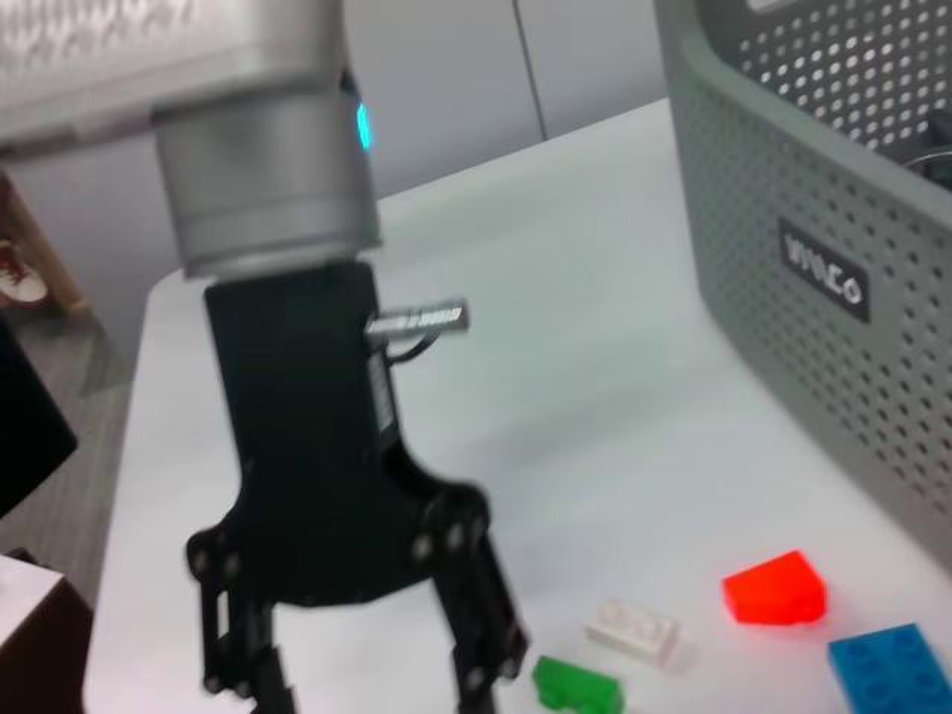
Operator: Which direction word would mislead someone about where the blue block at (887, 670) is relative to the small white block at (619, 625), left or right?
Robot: left
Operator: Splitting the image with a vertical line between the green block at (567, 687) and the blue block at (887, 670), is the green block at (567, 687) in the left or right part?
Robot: left
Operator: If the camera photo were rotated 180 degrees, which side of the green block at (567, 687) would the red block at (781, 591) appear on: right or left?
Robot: left
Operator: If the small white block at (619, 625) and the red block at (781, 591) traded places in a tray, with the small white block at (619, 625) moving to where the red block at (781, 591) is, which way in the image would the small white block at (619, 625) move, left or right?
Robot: right
